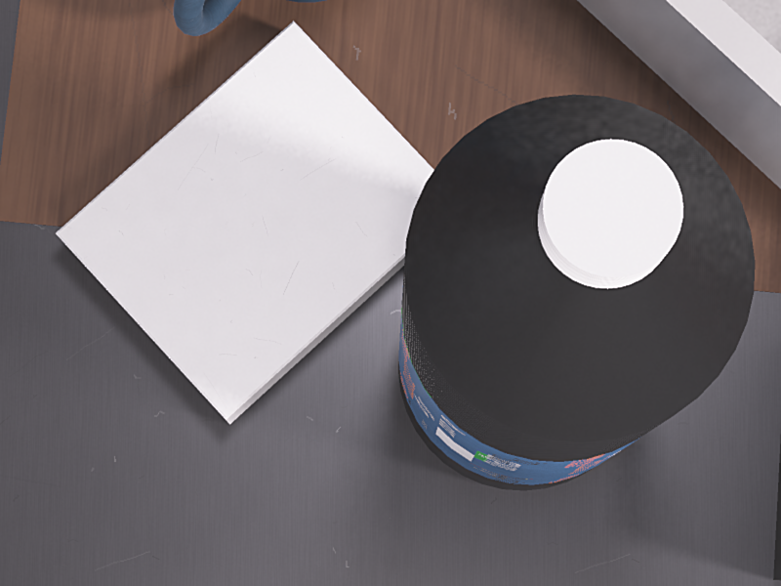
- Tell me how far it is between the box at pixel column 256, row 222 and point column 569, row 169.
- around 30.5 centimetres
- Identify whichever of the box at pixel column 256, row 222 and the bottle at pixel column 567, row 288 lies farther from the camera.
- the box
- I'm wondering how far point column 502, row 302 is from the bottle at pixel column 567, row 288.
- around 2.4 centimetres
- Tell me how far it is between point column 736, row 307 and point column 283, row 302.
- around 25.4 centimetres
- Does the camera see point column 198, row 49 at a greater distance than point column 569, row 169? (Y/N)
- Y
